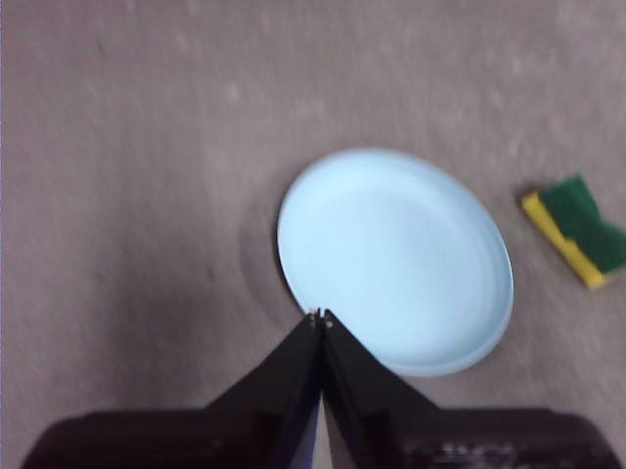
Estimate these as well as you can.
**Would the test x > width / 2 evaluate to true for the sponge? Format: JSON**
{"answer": "yes"}

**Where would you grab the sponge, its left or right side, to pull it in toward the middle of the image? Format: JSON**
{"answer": "left"}

